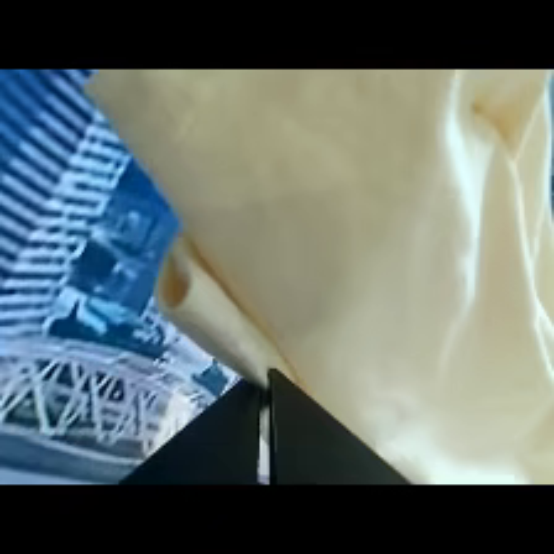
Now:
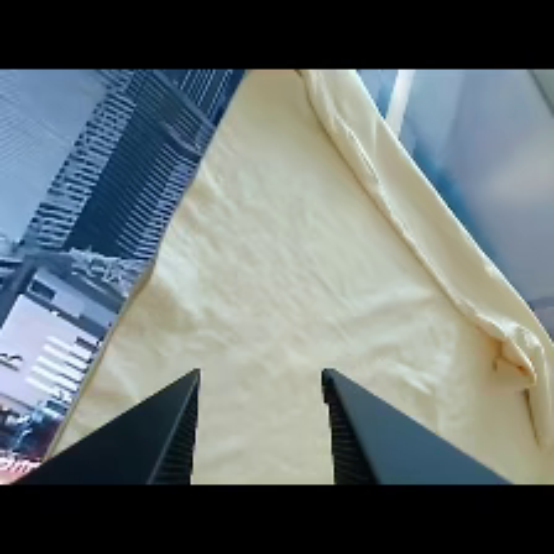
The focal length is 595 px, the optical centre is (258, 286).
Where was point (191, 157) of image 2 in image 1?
out of view
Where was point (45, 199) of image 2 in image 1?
out of view
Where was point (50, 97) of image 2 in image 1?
out of view
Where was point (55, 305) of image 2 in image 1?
out of view
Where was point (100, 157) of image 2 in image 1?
out of view
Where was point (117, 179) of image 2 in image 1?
out of view
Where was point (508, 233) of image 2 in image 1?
out of view
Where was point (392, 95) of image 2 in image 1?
out of view
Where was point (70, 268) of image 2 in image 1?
out of view
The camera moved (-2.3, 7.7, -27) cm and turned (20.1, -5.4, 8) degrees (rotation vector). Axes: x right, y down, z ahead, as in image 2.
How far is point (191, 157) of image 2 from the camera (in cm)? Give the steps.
In image 1: out of view, so can't triangulate
Depth: about 37.4 cm
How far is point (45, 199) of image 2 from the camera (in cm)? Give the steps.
In image 1: out of view, so can't triangulate
Depth: about 30.8 cm
